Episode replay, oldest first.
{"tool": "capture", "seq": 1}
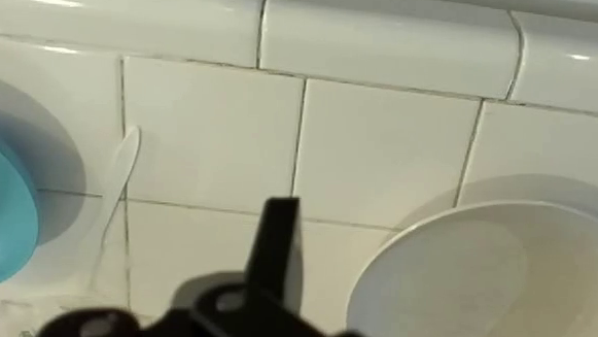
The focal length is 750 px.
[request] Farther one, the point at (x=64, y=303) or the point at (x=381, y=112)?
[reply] the point at (x=64, y=303)
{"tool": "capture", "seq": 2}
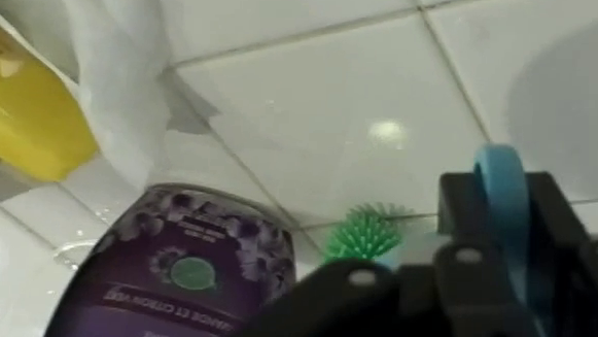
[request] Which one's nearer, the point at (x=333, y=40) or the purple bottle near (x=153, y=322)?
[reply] the point at (x=333, y=40)
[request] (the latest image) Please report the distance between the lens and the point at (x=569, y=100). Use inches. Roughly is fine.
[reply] 10 in
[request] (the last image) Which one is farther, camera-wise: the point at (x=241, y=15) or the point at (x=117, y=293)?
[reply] the point at (x=117, y=293)
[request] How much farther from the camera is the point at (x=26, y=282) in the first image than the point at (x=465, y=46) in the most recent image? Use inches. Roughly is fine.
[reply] 13 in
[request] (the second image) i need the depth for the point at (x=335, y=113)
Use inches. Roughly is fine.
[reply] 11 in
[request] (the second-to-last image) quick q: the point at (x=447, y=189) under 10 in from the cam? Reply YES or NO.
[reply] NO
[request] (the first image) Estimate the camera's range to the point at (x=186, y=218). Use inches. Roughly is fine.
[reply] 21 in
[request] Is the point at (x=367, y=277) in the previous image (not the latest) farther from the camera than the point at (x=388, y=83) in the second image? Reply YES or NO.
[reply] YES
